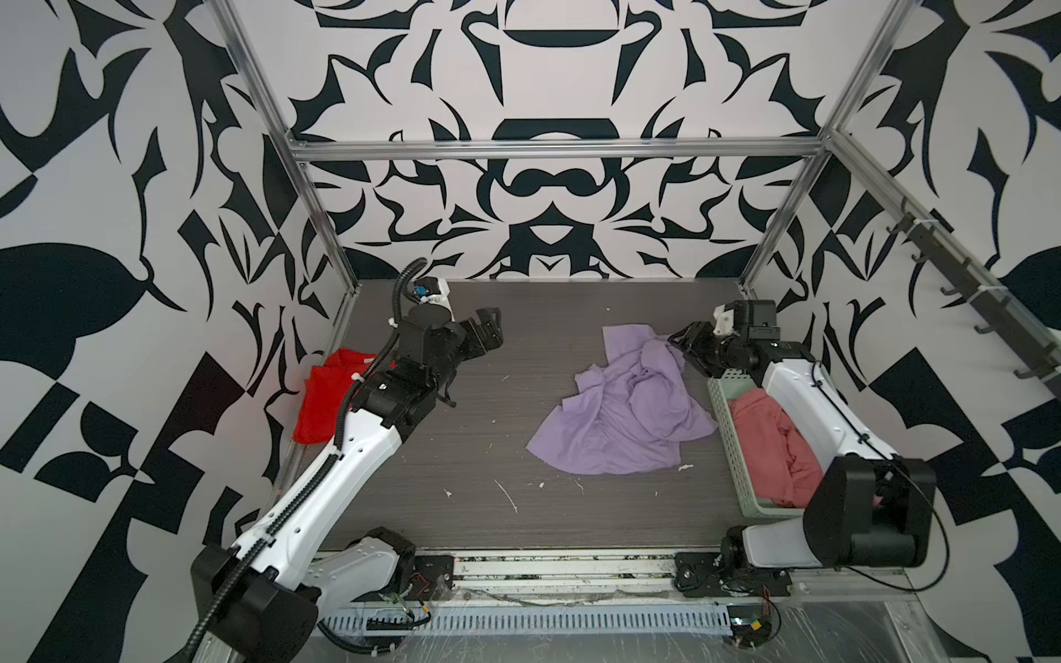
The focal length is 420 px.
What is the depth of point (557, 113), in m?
0.911
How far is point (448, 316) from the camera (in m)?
0.555
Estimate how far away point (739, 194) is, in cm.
107.5
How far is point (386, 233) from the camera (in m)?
1.153
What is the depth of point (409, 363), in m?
0.547
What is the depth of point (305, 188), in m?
1.021
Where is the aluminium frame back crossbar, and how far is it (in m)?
(304, 152), 0.953 m
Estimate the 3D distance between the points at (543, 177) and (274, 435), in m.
0.856
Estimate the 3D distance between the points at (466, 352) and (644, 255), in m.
0.758
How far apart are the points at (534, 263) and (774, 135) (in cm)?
66.2
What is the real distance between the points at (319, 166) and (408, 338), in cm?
71.9
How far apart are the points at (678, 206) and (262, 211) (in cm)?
98.2
